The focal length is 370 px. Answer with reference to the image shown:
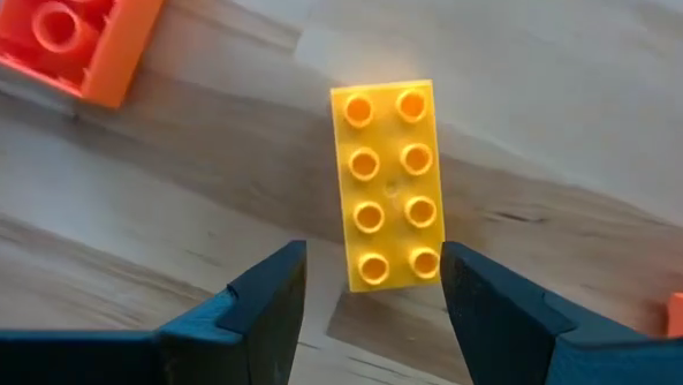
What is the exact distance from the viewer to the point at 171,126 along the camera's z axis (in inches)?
5.28

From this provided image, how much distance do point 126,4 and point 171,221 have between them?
72 mm

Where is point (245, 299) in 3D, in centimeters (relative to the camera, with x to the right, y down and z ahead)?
(-1.8, 2.0, 7.0)

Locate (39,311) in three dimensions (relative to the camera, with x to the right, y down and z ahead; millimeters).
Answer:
(-112, 44, 138)

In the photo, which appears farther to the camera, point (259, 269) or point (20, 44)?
point (20, 44)

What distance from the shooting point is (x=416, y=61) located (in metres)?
0.134

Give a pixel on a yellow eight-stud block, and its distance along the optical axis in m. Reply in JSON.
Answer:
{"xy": [388, 185], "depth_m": 0.115}

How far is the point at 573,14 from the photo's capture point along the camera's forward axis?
0.134 m

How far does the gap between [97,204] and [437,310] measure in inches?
5.19

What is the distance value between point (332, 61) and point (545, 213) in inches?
3.83

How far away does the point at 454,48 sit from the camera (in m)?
0.134

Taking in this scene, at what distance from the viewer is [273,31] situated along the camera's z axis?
13.3 centimetres

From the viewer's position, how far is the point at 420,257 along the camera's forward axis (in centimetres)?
11.6

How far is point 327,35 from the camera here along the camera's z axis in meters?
0.133

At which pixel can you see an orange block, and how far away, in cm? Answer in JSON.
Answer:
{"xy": [73, 31], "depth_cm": 11.3}

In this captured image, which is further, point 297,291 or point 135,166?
point 135,166

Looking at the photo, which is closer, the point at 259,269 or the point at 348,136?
the point at 259,269

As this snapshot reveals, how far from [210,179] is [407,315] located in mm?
89

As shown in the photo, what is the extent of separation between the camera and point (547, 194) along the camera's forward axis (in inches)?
5.46
